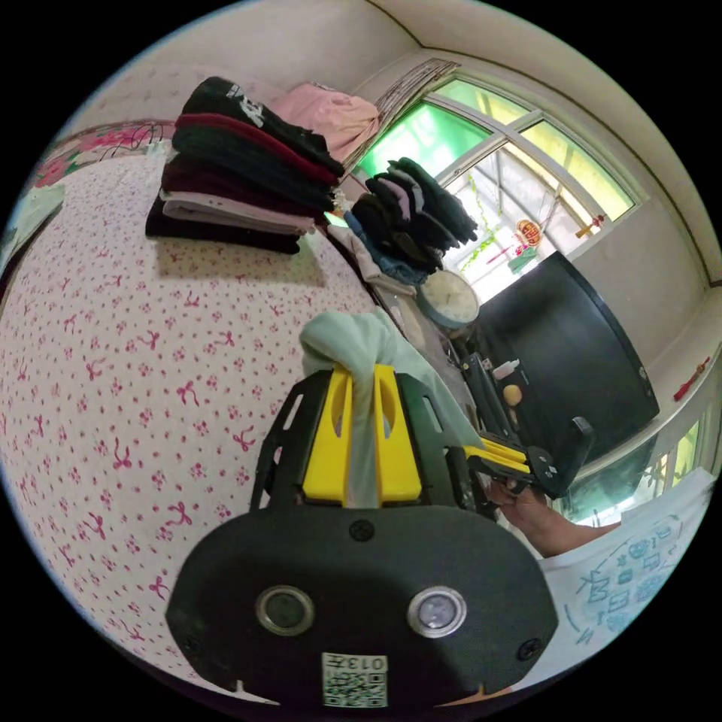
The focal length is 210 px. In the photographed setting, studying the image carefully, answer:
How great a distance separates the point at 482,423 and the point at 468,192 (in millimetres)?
4051

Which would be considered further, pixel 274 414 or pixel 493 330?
pixel 493 330

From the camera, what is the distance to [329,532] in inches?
1.76

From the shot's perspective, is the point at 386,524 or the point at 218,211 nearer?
the point at 386,524

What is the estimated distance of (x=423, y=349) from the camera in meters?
0.728

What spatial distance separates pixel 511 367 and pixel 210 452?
1042 millimetres

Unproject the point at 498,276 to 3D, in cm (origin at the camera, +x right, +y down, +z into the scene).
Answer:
(204.4, -139.3, 269.8)

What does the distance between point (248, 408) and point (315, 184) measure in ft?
1.546

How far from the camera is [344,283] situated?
623mm

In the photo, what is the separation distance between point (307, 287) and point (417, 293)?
1.941ft

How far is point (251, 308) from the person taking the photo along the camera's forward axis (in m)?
0.354

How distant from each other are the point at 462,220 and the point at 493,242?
3.177 m

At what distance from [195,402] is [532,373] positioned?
44.68 inches

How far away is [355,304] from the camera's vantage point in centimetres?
60.6

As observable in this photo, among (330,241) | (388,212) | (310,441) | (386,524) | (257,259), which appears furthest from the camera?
(330,241)

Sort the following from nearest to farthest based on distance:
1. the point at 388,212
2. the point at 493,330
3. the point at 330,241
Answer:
the point at 388,212 → the point at 330,241 → the point at 493,330

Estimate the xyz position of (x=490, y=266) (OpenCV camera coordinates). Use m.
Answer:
(2.005, -1.603, 2.807)

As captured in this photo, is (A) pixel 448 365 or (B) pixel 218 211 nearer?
(B) pixel 218 211

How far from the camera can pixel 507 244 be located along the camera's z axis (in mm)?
2559

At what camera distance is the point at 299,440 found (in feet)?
0.248

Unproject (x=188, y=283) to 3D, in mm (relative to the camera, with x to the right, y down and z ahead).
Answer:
(-309, -147, 276)

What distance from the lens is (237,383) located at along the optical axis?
279 mm

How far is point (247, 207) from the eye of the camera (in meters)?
0.319
